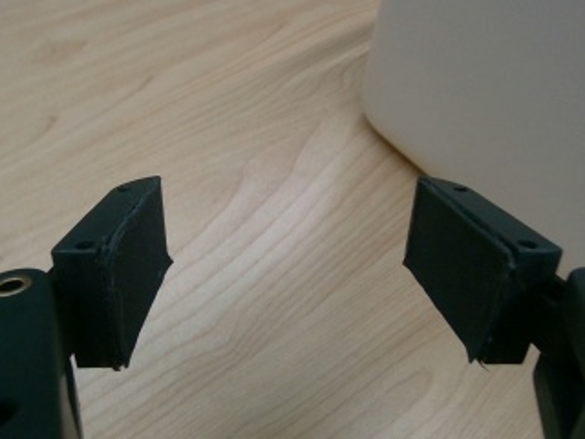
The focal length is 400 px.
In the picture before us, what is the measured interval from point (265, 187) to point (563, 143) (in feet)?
0.42

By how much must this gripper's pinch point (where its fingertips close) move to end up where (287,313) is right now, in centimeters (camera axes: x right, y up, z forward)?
(0.1, -4.5, 6.3)

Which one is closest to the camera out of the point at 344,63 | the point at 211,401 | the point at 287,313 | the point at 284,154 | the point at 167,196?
the point at 211,401

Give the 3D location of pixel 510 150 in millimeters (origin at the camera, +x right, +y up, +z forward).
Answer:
(90, 28, 170)

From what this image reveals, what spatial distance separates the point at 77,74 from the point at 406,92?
0.664 feet

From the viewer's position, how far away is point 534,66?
149 mm

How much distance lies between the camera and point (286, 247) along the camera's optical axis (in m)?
0.19

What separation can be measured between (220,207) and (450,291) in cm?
13.1

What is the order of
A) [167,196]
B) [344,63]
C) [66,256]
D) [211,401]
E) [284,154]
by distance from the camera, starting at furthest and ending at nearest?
1. [344,63]
2. [284,154]
3. [167,196]
4. [211,401]
5. [66,256]

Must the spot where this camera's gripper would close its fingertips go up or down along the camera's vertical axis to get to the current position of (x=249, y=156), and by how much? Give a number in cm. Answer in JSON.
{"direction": "up", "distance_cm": 3.0}

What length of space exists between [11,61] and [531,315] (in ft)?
1.02

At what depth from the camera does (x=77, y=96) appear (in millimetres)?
234

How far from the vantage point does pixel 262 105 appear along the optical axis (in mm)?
242

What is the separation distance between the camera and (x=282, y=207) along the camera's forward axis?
0.20 meters

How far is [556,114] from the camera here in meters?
0.15

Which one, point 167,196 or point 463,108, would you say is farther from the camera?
point 167,196

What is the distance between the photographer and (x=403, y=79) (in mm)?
196

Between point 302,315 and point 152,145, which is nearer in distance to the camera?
point 302,315

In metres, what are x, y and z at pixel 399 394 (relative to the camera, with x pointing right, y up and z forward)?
(0.041, -0.068, 0.156)

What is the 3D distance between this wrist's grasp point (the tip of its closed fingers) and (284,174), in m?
0.11

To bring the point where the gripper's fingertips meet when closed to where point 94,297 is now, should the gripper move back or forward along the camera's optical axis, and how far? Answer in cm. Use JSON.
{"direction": "back", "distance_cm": 3.9}

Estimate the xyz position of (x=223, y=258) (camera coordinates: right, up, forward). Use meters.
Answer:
(-0.032, -0.018, 0.183)

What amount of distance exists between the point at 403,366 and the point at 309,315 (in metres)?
0.04

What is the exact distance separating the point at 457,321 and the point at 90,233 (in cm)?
7.8

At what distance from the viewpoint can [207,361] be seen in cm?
15.7

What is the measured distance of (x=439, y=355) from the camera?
6.54 inches

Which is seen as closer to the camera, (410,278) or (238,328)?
(238,328)
